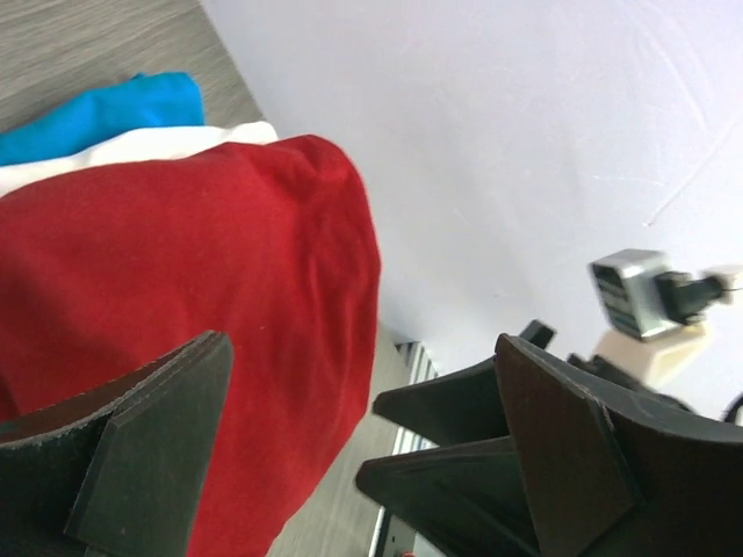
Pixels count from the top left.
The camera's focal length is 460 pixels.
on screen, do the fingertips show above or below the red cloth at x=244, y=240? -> below
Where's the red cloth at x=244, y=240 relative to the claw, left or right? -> left
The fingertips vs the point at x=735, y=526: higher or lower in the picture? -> higher
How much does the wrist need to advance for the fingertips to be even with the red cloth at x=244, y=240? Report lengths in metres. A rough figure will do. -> approximately 0.08 m
